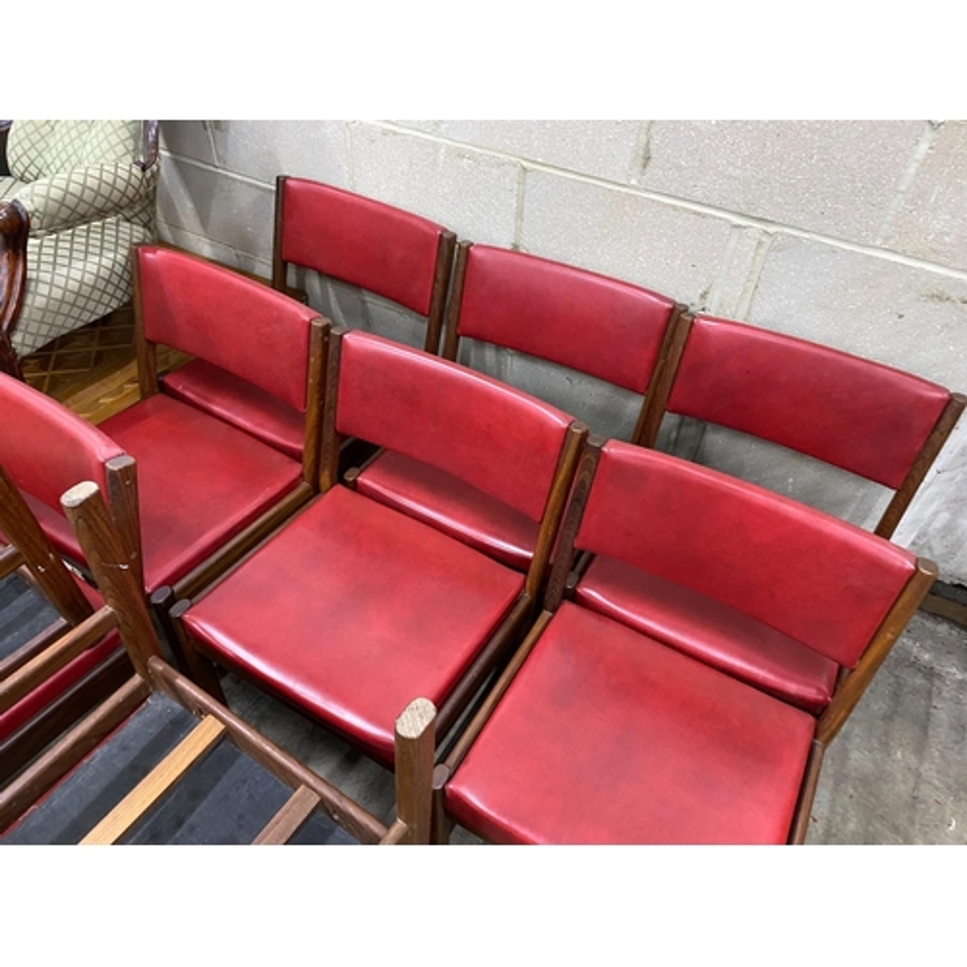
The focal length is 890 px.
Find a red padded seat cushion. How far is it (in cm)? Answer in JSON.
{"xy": [631, 749], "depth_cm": 116.2}
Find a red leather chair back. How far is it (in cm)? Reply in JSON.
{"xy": [743, 550], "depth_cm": 114.0}
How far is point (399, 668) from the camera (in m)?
1.228
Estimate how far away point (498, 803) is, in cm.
110.5
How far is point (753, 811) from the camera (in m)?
1.115
